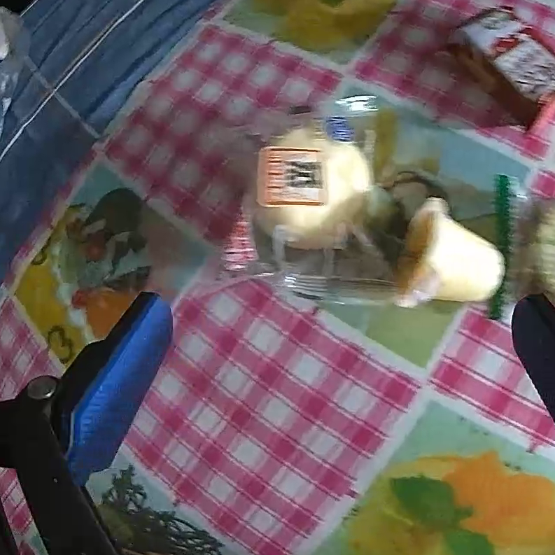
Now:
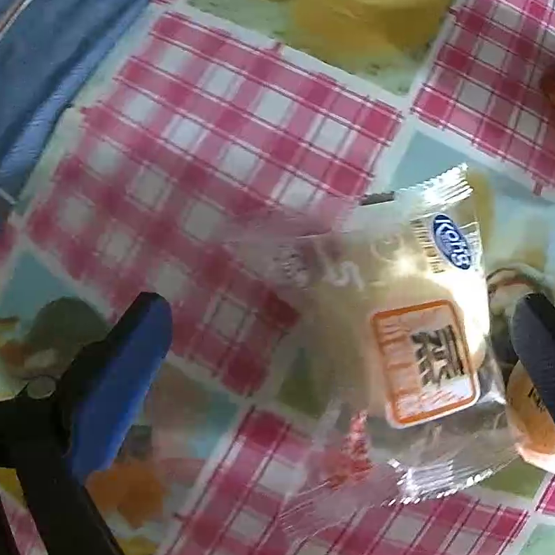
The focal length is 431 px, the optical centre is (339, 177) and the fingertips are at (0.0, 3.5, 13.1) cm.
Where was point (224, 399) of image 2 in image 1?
[201, 247]
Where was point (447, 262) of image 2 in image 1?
[329, 134]
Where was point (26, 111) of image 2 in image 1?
[112, 84]
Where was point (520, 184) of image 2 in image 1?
[424, 116]
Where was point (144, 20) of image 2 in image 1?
[194, 30]
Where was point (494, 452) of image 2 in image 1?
[369, 291]
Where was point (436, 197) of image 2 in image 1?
[338, 108]
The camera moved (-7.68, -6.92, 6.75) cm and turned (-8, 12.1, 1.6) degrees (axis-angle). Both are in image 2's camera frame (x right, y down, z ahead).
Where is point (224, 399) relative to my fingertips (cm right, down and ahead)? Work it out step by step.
Match in image 1: (201, 247)
Lens distortion: too large to triangulate
Depth ≈ 13.5 cm
Right of the camera ≈ -4.1 cm
Down from the camera ≈ 7.9 cm
From the fingertips = (right, down, depth) - fingertips = (-4.1, 7.9, 13.5) - (0.0, 3.5, 13.1) = (-4.1, 4.4, 0.4) cm
Would closing now pinch that exact spot? no
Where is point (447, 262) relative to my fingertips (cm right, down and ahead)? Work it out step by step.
Match in image 1: (329, 134)
Lens distortion: small
With the camera's turn undone = (329, 134) rotated by (8, -12.1, -1.6) degrees = (232, 71)
Disparity in x = 232 - 447 = -215 px
Pixels from centre = 232 - 339 = -107 px
Depth = (focal length · move right - pixels from centre · move ahead) / disparity = (431 · (-7.68) - (-107) · 6.75) / (-215) = (-3310.08 - (-722.25)) / (-215) = -2587.83 / (-215) = 12.0 cm
Right of the camera = (x - centre x) · depth / focal length = (447 - 339) · 12.0 / 431 = 3.0 cm
Down from the camera = (y - centre y) · depth / focal length = (262 - 177) · 12.0 / 431 = 2.4 cm
From the fingertips = (right, down, depth) - fingertips = (3.0, 2.4, 12.0) - (0.0, 3.5, 13.1) = (3.0, -1.1, -1.1) cm
Would closing now pinch that exact spot? maybe
